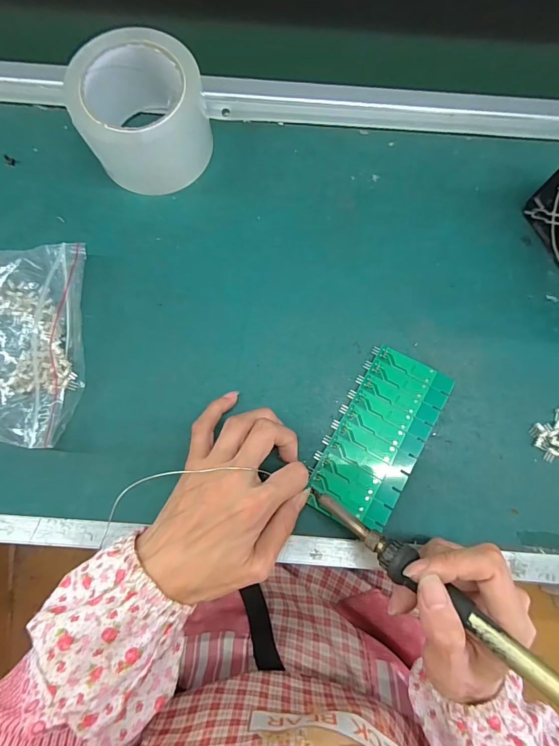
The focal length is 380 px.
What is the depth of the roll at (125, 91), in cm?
31.7
